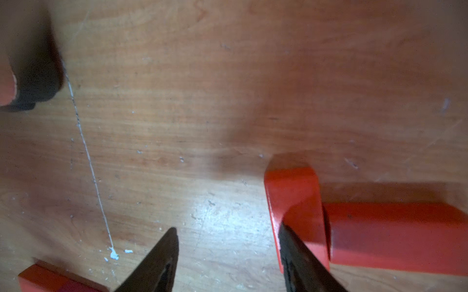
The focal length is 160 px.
Up or down from the gripper's aim in the wrist cam: how far to the small red rectangular block at (413, 236)? Give it in millimetres.
Answer:
11 millimetres up
gripper to the small red rectangular block at (413, 236): go left or go right?
Answer:
right
